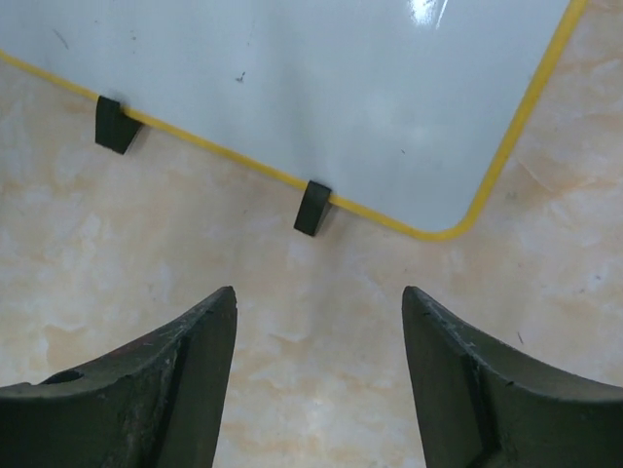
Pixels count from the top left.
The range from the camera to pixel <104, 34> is 24.6 cm.
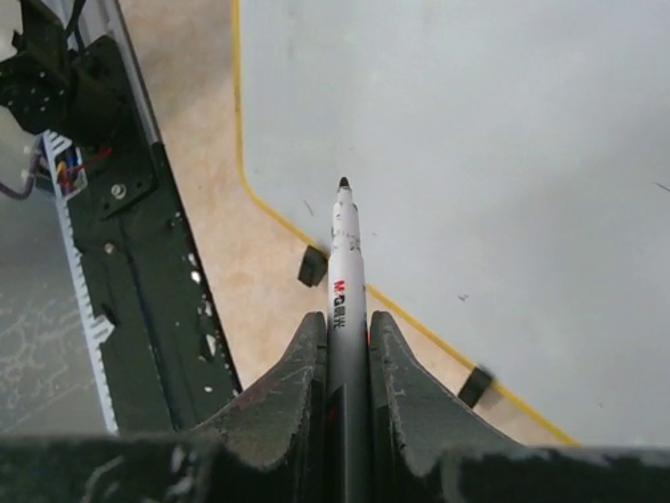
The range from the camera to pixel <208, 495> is 3.4 cm.
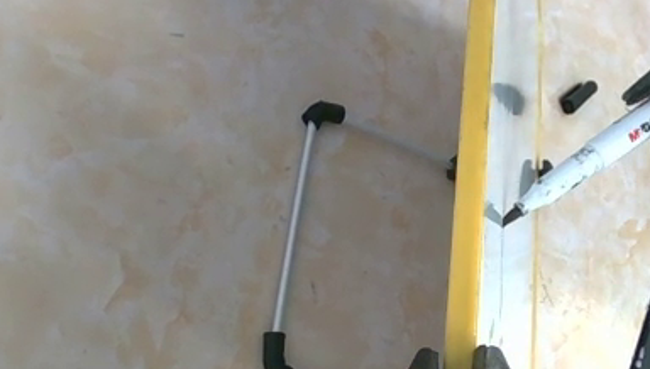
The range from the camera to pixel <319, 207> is 40.1 cm.
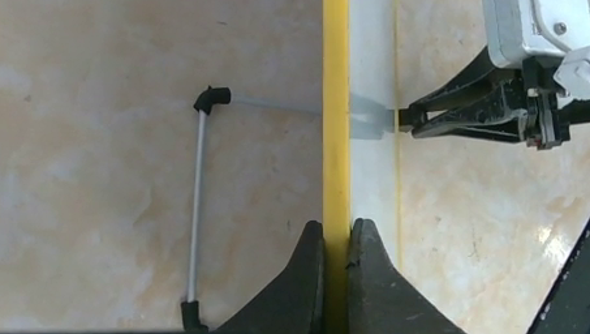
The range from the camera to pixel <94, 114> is 34.4 cm.
